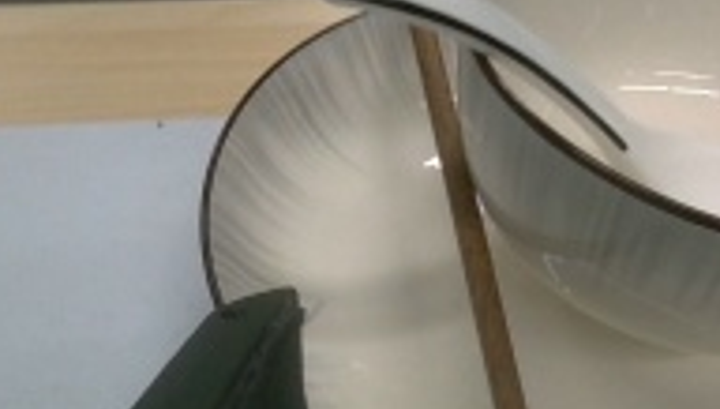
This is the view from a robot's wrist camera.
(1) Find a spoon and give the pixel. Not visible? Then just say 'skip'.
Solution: (474,24)
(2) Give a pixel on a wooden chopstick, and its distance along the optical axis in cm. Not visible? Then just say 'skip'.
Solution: (500,369), 15 cm
